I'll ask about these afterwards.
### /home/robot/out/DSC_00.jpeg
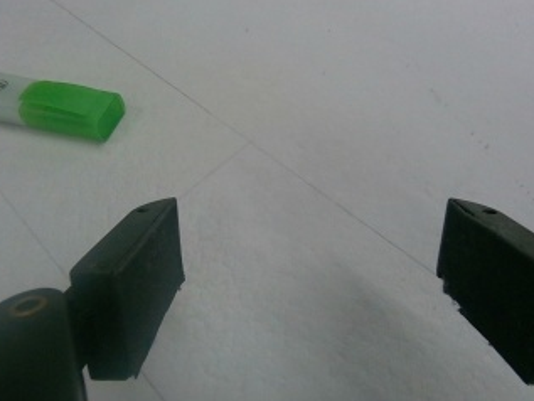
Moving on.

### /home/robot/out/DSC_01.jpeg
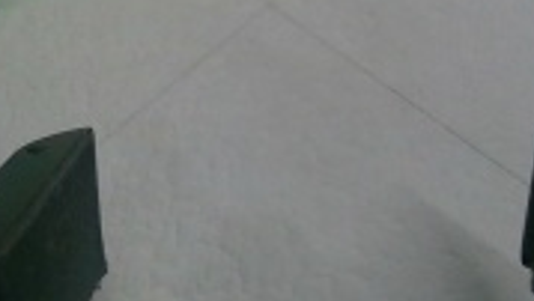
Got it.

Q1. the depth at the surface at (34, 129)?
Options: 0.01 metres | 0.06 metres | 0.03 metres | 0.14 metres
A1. 0.14 metres

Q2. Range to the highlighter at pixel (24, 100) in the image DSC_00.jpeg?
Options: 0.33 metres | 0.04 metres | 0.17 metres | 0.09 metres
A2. 0.17 metres

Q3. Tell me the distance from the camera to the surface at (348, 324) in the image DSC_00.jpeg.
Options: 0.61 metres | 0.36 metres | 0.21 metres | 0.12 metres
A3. 0.12 metres

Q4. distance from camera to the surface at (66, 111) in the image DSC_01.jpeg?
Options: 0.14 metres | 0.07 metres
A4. 0.14 metres

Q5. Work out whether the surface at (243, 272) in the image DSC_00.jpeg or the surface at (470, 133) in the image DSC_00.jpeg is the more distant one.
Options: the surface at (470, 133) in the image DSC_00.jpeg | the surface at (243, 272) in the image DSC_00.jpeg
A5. the surface at (470, 133) in the image DSC_00.jpeg

